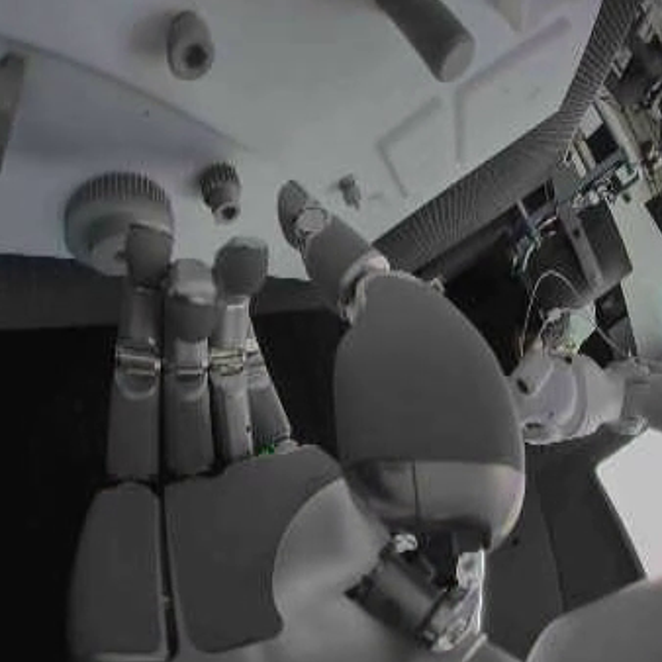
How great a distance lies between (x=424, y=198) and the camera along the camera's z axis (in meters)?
0.296

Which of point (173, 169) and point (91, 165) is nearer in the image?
point (91, 165)

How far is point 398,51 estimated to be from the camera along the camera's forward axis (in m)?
0.093

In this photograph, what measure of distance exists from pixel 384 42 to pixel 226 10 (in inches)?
2.71

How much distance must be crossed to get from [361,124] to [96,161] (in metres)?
0.140

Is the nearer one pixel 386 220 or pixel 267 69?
pixel 267 69

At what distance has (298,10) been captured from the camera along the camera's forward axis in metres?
0.061

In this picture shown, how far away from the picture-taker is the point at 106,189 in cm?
8.4

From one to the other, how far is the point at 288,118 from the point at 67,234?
122mm

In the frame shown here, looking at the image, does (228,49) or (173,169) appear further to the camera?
(173,169)

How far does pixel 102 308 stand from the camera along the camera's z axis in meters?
0.179

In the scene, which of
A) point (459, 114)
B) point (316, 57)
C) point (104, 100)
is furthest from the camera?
point (459, 114)

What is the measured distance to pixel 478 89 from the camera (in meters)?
0.140

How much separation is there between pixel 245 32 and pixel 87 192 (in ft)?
0.302

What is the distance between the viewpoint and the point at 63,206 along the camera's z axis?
0.264ft

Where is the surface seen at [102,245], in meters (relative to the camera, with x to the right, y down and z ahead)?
(-0.108, -0.030, 0.093)

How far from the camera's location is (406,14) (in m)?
0.057

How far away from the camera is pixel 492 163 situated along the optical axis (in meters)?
0.292

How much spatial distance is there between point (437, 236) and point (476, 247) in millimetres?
1044

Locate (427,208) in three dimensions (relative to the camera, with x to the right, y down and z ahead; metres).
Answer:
(0.136, -0.131, 0.338)

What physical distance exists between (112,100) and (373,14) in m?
0.102

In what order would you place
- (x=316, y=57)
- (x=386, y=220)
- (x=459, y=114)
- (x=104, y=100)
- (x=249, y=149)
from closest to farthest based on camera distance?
(x=104, y=100) < (x=316, y=57) < (x=249, y=149) < (x=459, y=114) < (x=386, y=220)

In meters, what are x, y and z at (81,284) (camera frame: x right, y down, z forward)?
(-0.183, -0.023, 0.138)
